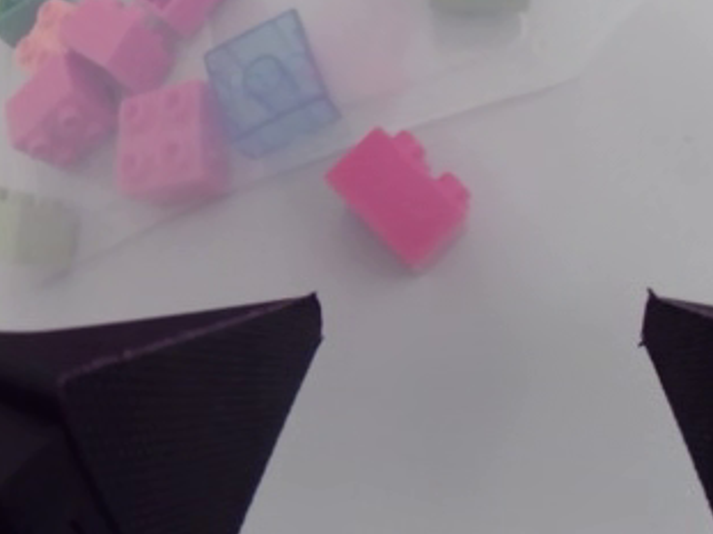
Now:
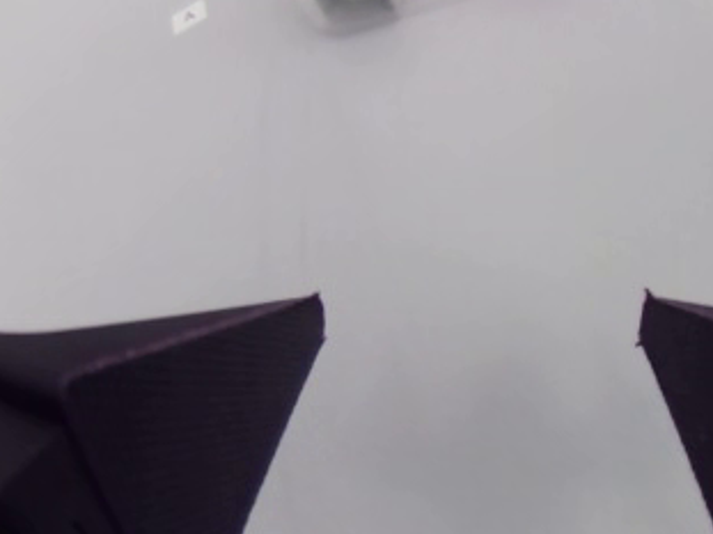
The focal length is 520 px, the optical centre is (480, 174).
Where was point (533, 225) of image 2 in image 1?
hidden
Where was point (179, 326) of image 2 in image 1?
on the gripper
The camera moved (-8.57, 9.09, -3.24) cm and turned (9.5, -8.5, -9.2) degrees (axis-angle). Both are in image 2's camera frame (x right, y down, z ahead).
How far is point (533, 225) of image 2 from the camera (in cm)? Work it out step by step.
Same point in image 1: hidden, so can't triangulate
Depth ≈ 15.6 cm
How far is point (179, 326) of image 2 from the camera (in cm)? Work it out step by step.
Same point in image 1: it moves with the camera, so can't triangulate
Depth ≈ 6.4 cm
